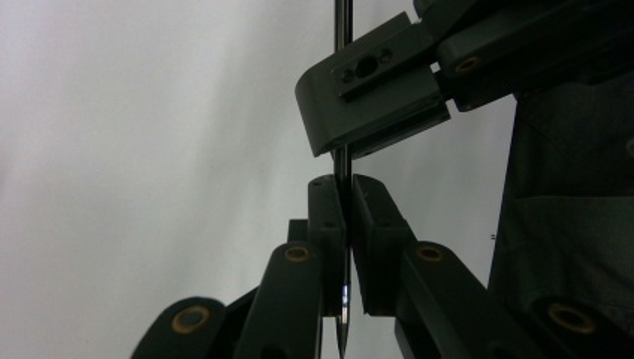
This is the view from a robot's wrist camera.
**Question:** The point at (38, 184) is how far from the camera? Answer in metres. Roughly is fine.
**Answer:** around 0.16 metres

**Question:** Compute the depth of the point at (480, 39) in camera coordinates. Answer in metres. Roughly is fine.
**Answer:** around 0.08 metres

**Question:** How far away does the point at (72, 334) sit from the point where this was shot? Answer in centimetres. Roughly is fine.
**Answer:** around 16 centimetres

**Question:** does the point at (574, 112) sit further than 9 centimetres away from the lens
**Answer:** yep

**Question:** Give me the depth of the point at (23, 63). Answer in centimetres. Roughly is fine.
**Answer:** around 17 centimetres

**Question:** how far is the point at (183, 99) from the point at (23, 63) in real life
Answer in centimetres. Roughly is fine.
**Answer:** around 8 centimetres

